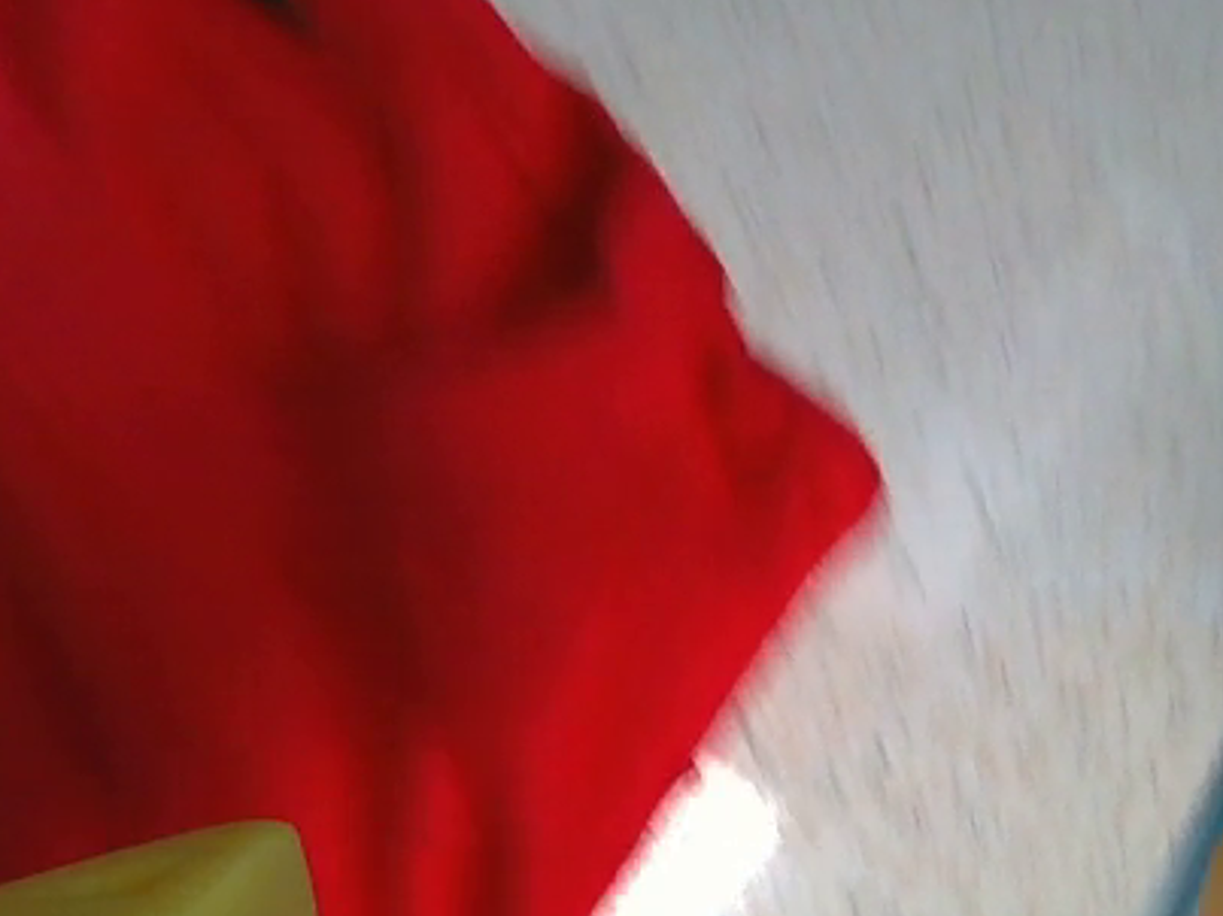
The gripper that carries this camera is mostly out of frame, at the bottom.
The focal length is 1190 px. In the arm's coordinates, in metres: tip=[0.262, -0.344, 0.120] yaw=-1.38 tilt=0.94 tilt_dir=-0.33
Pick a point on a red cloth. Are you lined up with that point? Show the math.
Red cloth: at (283, 435)
Spot straight below the gripper: (397, 857)
Offset right in the picture ≈ -0.021 m
Offset up in the picture ≈ 0.059 m
Picture right, in the arm's axes = (cos(yaw), sin(yaw)) = (cos(-1.38), sin(-1.38)) = (0.190, -0.982)
Picture up, in the arm's axes = (-sin(yaw), cos(yaw)) = (0.982, 0.190)
Move = offset right × picture right + offset up × picture up = -0.021 × (0.190, -0.982) + 0.059 × (0.982, 0.190) = (0.054, 0.032) m
Goal = tip + move = (0.262, -0.344) + (0.054, 0.032) = (0.316, -0.312) m
Distance to move = √(0.054² + 0.032²) = 0.063 m
Lined up (within 0.02 m)? 0.063 ≥ 0.02, so no
